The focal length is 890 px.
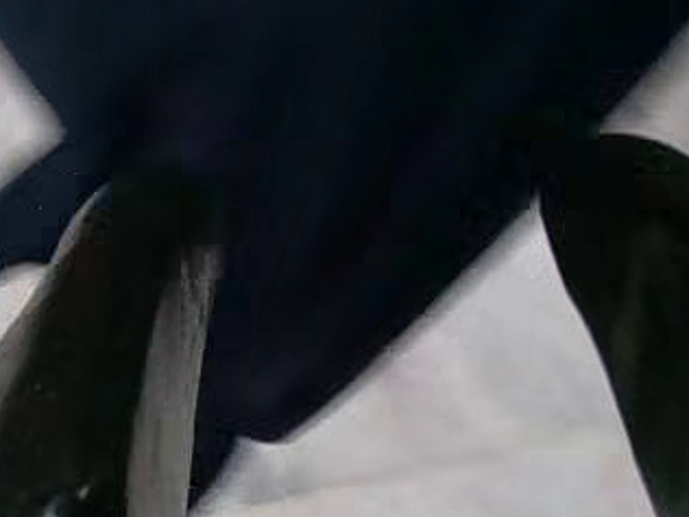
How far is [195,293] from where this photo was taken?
0.254 ft

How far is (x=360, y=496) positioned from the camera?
0.881 metres

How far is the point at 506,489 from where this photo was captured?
93.8 centimetres

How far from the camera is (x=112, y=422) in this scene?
0.186ft

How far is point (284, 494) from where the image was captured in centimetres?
85.8

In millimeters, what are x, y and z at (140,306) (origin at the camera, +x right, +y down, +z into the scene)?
(-15, 4, 65)

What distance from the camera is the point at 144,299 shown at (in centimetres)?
6.6

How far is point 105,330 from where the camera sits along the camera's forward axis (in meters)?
0.062

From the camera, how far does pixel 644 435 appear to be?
0.274ft

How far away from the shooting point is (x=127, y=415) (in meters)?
0.058
